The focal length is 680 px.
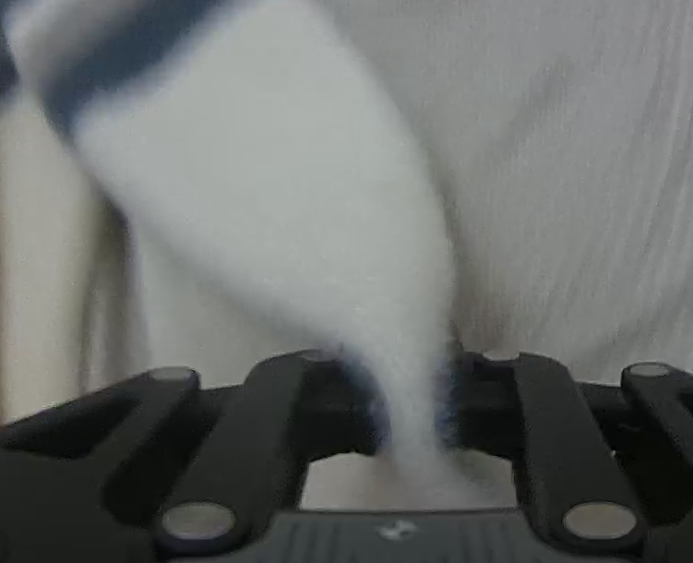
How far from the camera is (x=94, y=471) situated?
7.1cm

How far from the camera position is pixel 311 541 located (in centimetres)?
6.3

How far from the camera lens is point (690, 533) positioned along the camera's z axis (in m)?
0.058

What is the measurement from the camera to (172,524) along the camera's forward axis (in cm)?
6.4

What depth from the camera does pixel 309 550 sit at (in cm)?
6.2

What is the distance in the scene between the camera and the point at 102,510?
65mm

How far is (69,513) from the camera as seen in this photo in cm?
6.4

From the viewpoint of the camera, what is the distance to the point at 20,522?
6.2 cm
